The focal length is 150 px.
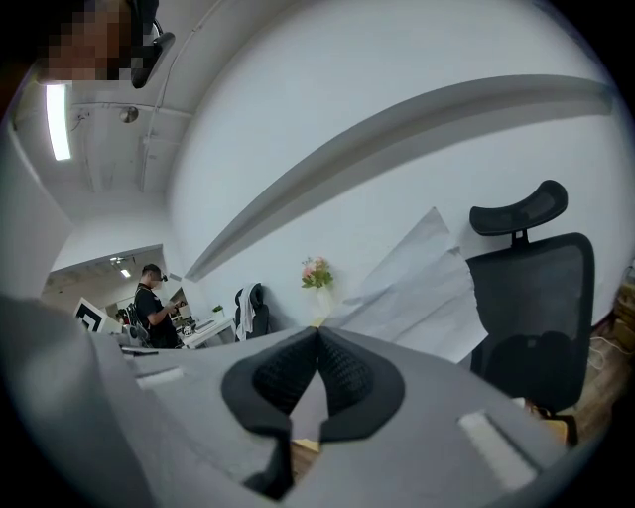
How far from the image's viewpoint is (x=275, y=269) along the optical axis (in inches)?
39.53

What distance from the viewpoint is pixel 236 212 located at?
33.14 inches

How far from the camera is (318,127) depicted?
19.55 inches

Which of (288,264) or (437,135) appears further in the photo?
(288,264)

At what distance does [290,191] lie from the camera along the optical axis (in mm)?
819

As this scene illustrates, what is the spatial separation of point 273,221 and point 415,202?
78.6cm

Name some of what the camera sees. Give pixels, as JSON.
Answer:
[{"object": "paper", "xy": [422, 289]}]

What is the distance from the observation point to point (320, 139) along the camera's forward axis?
1.652 feet

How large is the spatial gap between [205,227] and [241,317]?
826 mm

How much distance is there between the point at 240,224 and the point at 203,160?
30.95 inches

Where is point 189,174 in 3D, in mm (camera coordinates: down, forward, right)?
(-909, 1280, -1467)

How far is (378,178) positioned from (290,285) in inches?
31.20

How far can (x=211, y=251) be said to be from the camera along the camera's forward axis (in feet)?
4.492

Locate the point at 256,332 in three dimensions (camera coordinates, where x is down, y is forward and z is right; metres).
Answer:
(0.528, 0.893, -0.407)

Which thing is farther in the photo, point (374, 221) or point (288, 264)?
point (288, 264)

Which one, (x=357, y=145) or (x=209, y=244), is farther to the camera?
(x=209, y=244)

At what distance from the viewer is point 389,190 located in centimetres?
57.3

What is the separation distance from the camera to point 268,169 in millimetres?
657
